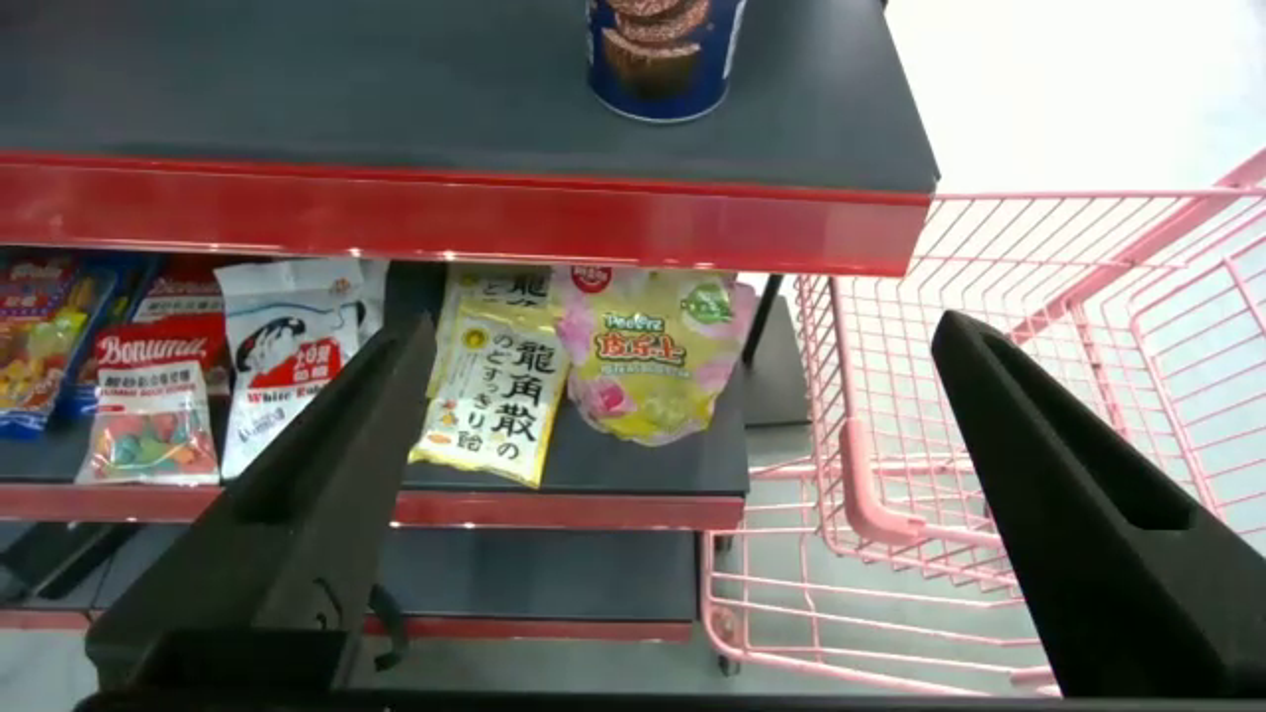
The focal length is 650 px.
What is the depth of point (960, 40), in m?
2.07
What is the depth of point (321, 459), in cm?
8.6
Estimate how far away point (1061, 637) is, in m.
0.09
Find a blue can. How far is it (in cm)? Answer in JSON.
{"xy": [661, 40], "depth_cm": 25.6}
